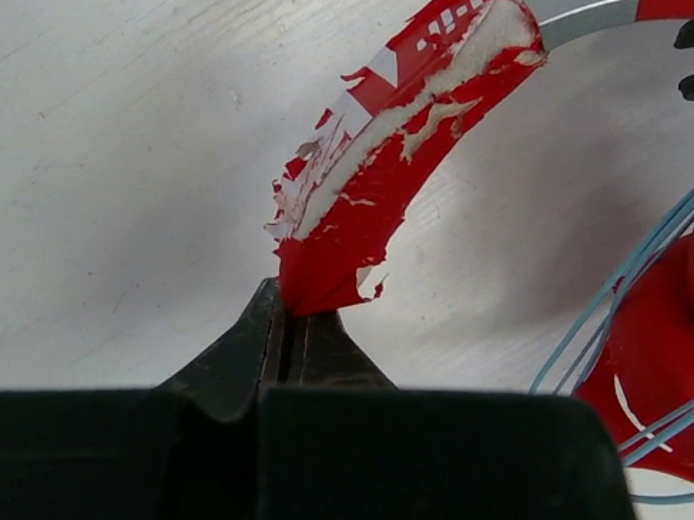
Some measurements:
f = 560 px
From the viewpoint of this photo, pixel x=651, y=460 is 6.9 in away.
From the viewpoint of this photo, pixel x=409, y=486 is 1.2 in away.
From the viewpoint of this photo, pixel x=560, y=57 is 8.5 in away.
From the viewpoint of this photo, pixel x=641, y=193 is 9.4 in away.
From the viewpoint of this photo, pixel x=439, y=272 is 9.4 in away.
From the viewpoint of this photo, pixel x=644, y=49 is 8.6 in away.
